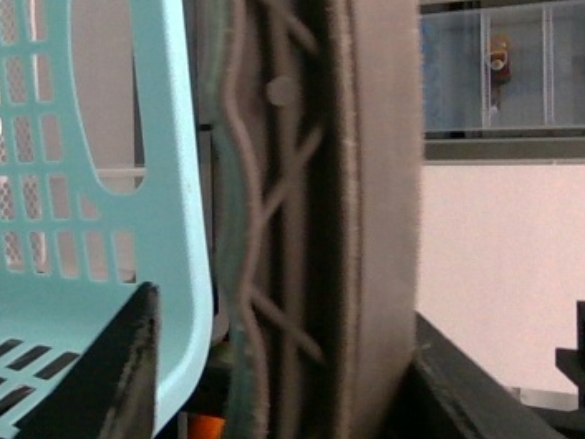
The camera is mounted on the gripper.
the surface at column 20, row 226/the surface at column 141, row 429 closer to camera ... the surface at column 141, row 429
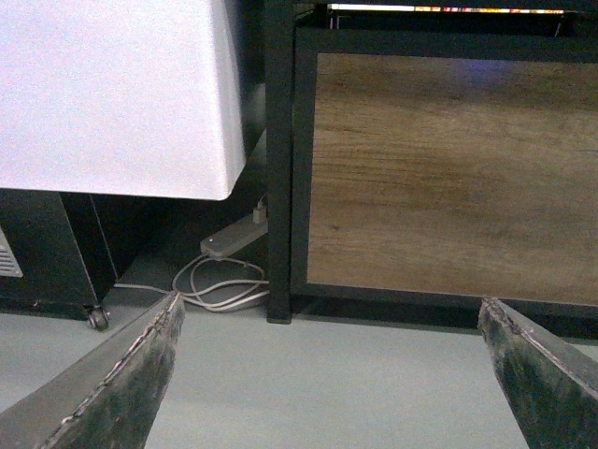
the surface at column 467, row 132/the surface at column 400, row 240 closer to camera ... the surface at column 467, row 132
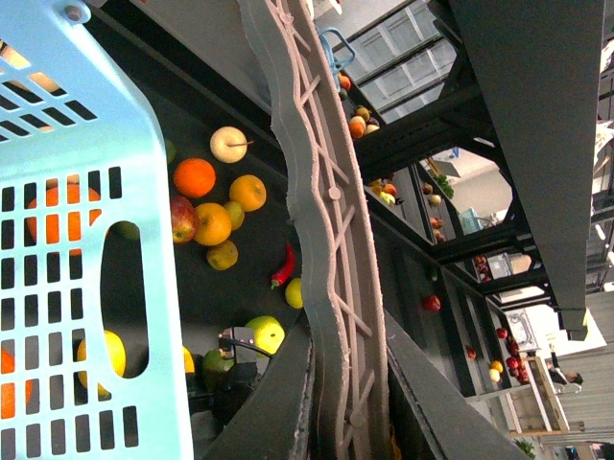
the surface at column 36, row 332/the surface at column 447, row 398 closer to camera ... the surface at column 447, row 398
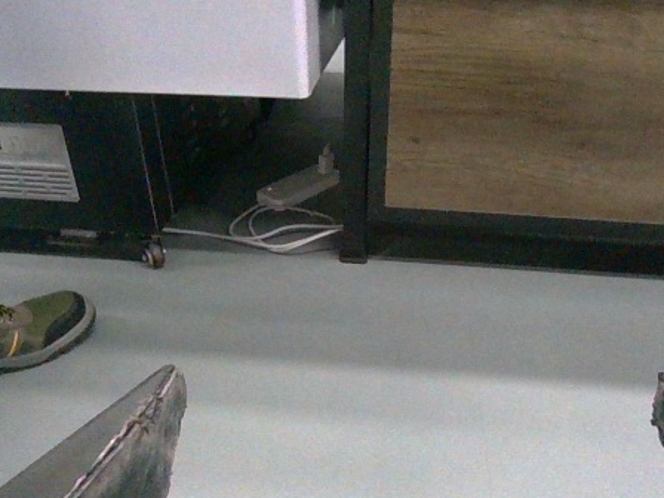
the surface at column 360, row 460/the surface at column 116, row 335 closer to camera ... the surface at column 360, row 460
